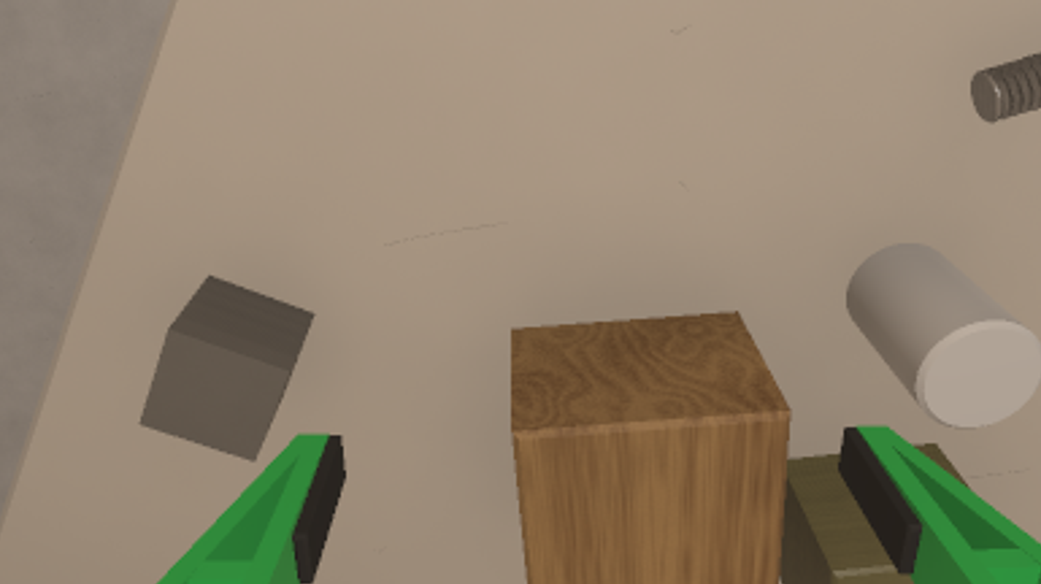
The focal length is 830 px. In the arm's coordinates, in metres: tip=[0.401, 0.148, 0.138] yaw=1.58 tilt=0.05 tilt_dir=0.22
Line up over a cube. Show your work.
Cube: pixel (225, 369)
Going straight down, the gripper lands at: (558, 222)
Offset right in the image ~ -0.075 m
Offset up in the image ~ -0.023 m
Image right, in the arm's axes = (cos(yaw), sin(yaw)) = (cos(1.58), sin(1.58)) = (-0.009, 1.000)
Image up, in the arm's axes = (-sin(yaw), cos(yaw)) = (-1.000, -0.009)
Move = offset right * image right + offset up * image up = -0.075 * (-0.009, 1.000) + (-0.023) * (-1.000, -0.009) = (0.024, -0.075) m
New position = tip + move = (0.401, 0.148) + (0.024, -0.075) = (0.425, 0.073) m
Distance to move = sqrt(0.024**2 + (-0.075)**2) = 0.079 m
Lined up before the move (within 0.02 m)? 0.079 >= 0.02, so no
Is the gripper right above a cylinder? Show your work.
Cylinder: pixel (945, 336)
Going straight down, the gripper lands at: (558, 222)
Offset right in the image ~ 0.077 m
Offset up in the image ~ -0.010 m
Image right, in the arm's axes = (cos(yaw), sin(yaw)) = (cos(1.58), sin(1.58)) = (-0.009, 1.000)
Image up, in the arm's axes = (-sin(yaw), cos(yaw)) = (-1.000, -0.009)
Move = offset right * image right + offset up * image up = 0.077 * (-0.009, 1.000) + (-0.010) * (-1.000, -0.009) = (0.009, 0.077) m
New position = tip + move = (0.401, 0.148) + (0.009, 0.077) = (0.410, 0.225) m
Distance to move = sqrt(0.009**2 + 0.077**2) = 0.078 m
Lined up (within 0.02 m)? 0.078 >= 0.02, so no
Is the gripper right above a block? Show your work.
Block: pixel (647, 477)
Going straight down, the gripper lands at: (558, 222)
Offset right in the image ~ 0.017 m
Offset up in the image ~ -0.040 m
Image right, in the arm's axes = (cos(yaw), sin(yaw)) = (cos(1.58), sin(1.58)) = (-0.009, 1.000)
Image up, in the arm's axes = (-sin(yaw), cos(yaw)) = (-1.000, -0.009)
Move = offset right * image right + offset up * image up = 0.017 * (-0.009, 1.000) + (-0.040) * (-1.000, -0.009) = (0.040, 0.017) m
New position = tip + move = (0.401, 0.148) + (0.040, 0.017) = (0.441, 0.165) m
Distance to move = sqrt(0.040**2 + 0.017**2) = 0.043 m
Lined up (within 0.02 m)? 0.043 >= 0.02, so no
